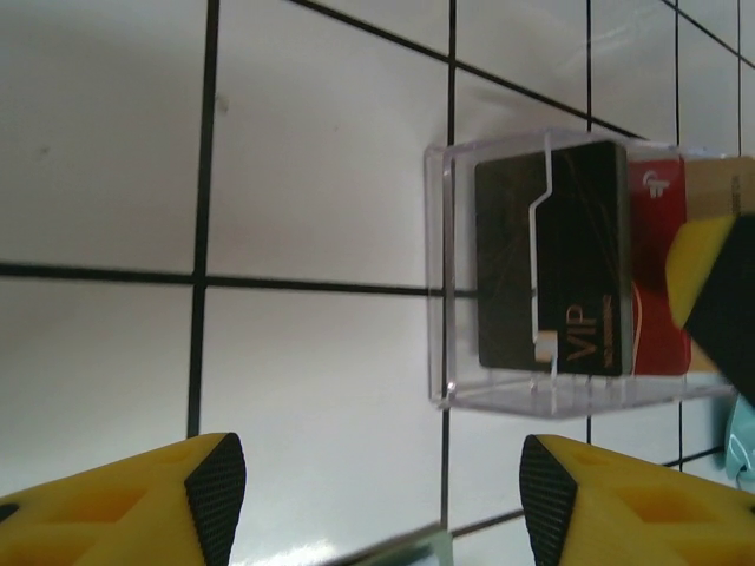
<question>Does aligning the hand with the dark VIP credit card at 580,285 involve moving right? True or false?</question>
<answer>true</answer>
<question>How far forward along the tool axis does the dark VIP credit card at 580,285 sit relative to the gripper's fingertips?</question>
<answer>3.3 in forward.</answer>
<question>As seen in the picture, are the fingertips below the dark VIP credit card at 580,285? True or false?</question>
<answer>True.</answer>
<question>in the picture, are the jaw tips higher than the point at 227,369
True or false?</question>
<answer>False.</answer>
